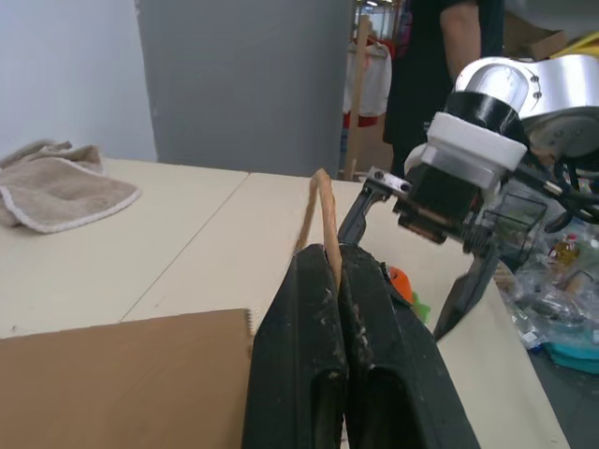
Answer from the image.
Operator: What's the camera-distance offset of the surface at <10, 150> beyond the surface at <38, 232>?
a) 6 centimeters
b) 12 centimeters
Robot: b
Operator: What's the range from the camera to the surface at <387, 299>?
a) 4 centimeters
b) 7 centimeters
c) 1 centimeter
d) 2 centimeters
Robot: b
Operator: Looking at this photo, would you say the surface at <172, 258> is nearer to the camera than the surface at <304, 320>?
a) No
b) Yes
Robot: a
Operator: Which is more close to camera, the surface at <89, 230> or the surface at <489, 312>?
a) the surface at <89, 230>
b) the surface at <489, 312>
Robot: b
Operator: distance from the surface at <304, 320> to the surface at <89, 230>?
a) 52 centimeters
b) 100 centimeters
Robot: a
